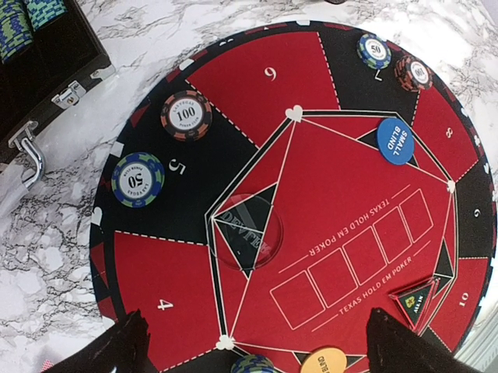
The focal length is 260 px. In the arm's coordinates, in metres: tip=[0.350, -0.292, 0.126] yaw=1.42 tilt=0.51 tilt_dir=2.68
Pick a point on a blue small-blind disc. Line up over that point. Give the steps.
Blue small-blind disc: pixel (395, 141)
Where the gripper would land: (233, 266)
Error right in the picture ≈ 0.160 m
Error up in the picture ≈ 0.108 m
Picture right, in the arm's axes = (cos(yaw), sin(yaw)) = (cos(1.42), sin(1.42)) = (0.150, 0.989)
Picture up, in the arm's axes = (-sin(yaw), cos(yaw)) = (-0.989, 0.150)
Move = error right · picture right + error up · picture up = 0.160 · (0.150, 0.989) + 0.108 · (-0.989, 0.150) = (-0.083, 0.174) m
Target = tip + move = (0.350, -0.292) + (-0.083, 0.174) = (0.267, -0.118) m
Distance to move = √((-0.083)² + 0.174²) = 0.193 m
Lined up before the move (within 0.02 m)? 0.193 ≥ 0.02, so no
